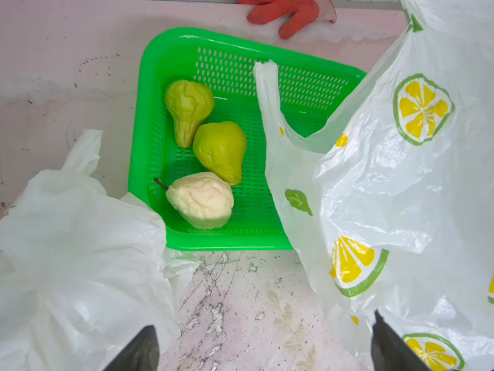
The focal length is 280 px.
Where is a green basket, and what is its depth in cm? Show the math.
Location: (197, 55)
Edges: (209, 250), (258, 43)
Size in the image = sqrt((258 - 209)^2 + (250 - 43)^2) = 213 px
True size ≈ 27.0 cm
Depth = focal length * true size / size in the image = 280 * 27.0 / 213 = 35.5 cm
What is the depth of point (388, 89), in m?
0.209
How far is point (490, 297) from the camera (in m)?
0.215
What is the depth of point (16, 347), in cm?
13.5
